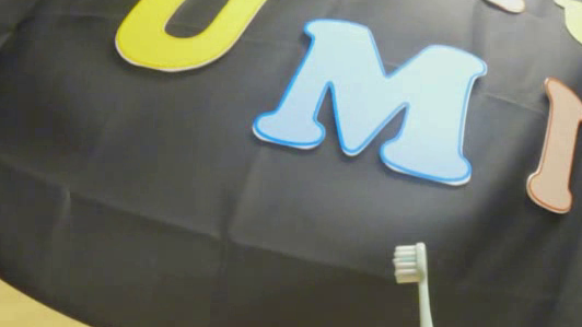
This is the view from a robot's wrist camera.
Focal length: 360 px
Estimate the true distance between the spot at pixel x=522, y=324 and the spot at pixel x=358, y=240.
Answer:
43.4 centimeters.
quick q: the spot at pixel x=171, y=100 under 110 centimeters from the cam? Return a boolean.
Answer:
True
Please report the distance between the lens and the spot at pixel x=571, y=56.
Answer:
73.9 centimeters.
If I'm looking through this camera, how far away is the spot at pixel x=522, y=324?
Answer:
55.5 centimeters.
